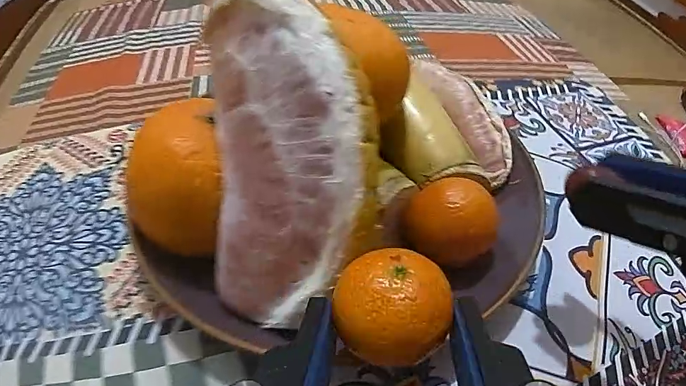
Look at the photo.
Prompt: Which side of centre, right or left, is the only one the part of the brown plate @ (519, 239) is absent from?
Response: left

Prompt: From the camera's view, which of left or right makes the statement 'the small mandarin @ (393, 307) lies to the ___ of the pomelo wedge' true?
Response: right

Prompt: If you stood behind the lens, would the small mandarin @ (393, 307) be on your right compared to the pomelo wedge?
Response: yes

Prompt: If the brown plate @ (519, 239) were pushed to the right in the image, would it end up nearer the photo's centre?
Response: no

